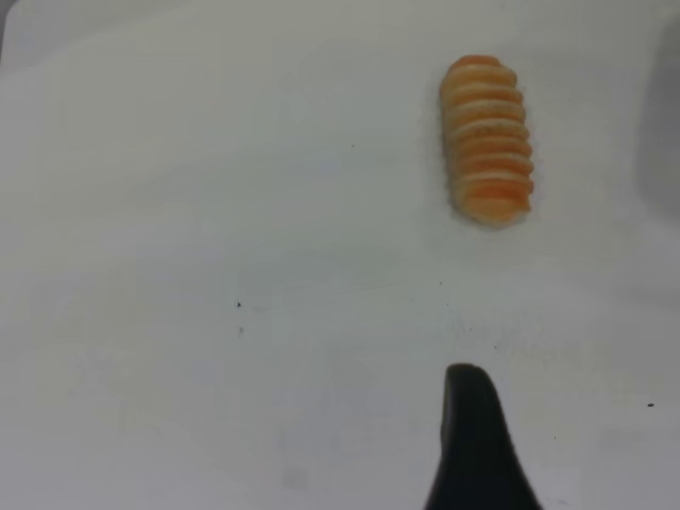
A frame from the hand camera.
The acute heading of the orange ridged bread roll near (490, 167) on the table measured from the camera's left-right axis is 89°.
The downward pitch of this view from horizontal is 65°.
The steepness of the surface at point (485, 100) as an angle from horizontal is 6°.
